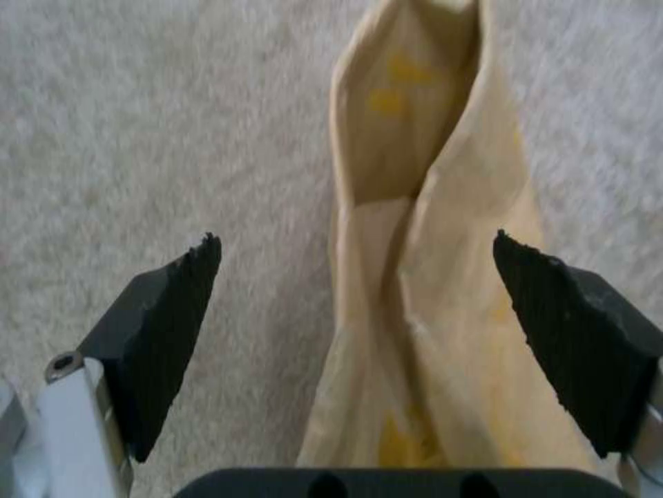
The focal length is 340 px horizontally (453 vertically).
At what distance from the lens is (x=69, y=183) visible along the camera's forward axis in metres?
0.16

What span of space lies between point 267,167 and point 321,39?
0.221 ft

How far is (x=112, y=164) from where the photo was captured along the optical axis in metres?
0.16

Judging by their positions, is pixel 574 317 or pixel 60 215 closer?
pixel 574 317

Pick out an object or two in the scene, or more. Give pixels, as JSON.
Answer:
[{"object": "brown paper bag", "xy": [428, 262]}]

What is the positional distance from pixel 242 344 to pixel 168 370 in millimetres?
54

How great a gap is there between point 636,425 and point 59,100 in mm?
242

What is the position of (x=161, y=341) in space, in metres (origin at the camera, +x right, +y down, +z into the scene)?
(-0.042, 0.017, 0.082)

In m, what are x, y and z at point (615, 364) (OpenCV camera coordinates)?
(0.063, 0.020, 0.074)

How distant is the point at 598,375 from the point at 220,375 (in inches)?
4.83

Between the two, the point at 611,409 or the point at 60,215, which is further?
the point at 60,215

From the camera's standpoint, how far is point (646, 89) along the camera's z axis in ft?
0.61

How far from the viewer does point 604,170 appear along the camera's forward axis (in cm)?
16.9

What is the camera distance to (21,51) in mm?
178

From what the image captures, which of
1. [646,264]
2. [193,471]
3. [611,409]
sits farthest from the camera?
[646,264]

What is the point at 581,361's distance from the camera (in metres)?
0.08

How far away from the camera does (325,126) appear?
0.17 metres

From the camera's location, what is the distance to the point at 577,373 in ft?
0.28
